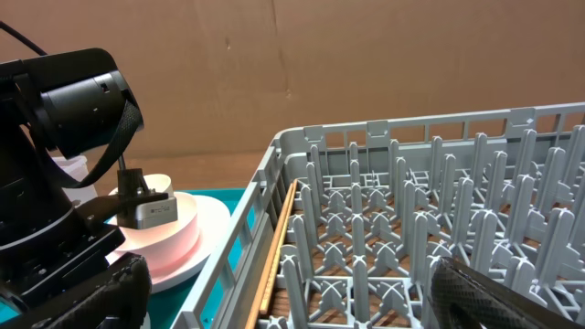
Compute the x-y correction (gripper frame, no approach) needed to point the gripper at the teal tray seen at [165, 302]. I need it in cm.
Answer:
13.5 to the left, then 19.8 down
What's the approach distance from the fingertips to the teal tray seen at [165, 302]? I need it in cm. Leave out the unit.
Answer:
15.3
